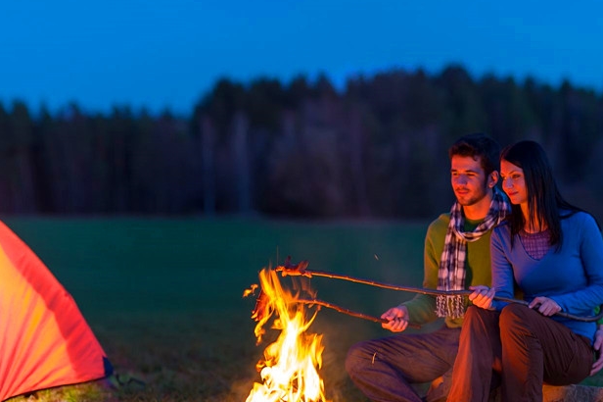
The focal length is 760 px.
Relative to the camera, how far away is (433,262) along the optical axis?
16.4ft

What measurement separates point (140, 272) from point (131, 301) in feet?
25.2

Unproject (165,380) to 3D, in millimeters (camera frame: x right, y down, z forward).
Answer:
(-1159, 1535, 6461)

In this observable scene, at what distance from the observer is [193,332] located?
9.86 m

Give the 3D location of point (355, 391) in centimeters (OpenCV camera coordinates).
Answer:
(44, 155, 612)

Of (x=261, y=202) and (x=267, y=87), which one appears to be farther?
(x=267, y=87)

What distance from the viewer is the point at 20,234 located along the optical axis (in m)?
34.2

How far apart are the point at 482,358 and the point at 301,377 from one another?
102cm

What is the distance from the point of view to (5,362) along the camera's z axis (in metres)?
5.55

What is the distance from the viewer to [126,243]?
32841 mm

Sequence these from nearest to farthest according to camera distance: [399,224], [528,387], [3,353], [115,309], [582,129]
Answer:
[528,387]
[3,353]
[115,309]
[399,224]
[582,129]

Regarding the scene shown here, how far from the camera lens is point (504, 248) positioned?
4502mm

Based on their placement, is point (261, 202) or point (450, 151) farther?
point (261, 202)

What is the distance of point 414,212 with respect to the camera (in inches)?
1895

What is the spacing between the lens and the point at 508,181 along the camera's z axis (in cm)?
440

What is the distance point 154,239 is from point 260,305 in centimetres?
3112

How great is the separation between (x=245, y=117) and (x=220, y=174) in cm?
539

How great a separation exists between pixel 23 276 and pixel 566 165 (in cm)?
5738

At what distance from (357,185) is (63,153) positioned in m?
22.0

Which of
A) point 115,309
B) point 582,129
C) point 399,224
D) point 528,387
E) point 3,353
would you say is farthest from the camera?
point 582,129

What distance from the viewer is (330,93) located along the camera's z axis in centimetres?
5941

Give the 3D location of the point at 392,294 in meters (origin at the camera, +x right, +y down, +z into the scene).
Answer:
(1.90, 1.96, 15.82)

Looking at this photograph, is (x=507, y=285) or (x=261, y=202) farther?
(x=261, y=202)
